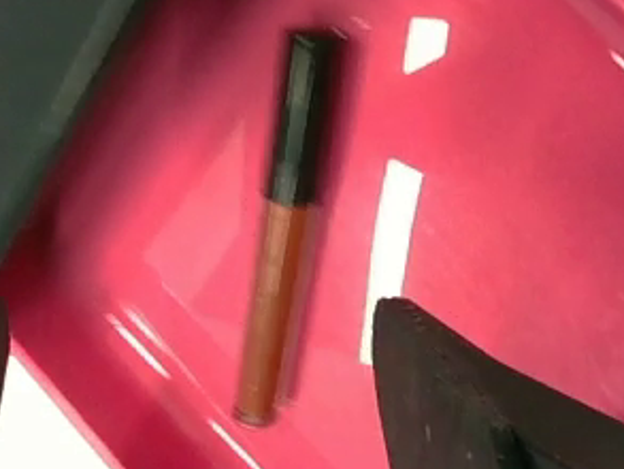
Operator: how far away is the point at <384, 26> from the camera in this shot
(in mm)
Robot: 167 mm
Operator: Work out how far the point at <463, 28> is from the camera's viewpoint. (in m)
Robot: 0.162 m
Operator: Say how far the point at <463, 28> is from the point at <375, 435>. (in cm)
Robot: 10.0 cm
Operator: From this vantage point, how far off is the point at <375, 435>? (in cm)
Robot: 20.7 cm
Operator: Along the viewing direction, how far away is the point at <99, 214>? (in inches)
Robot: 8.3 in
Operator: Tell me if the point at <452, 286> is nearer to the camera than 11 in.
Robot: Yes
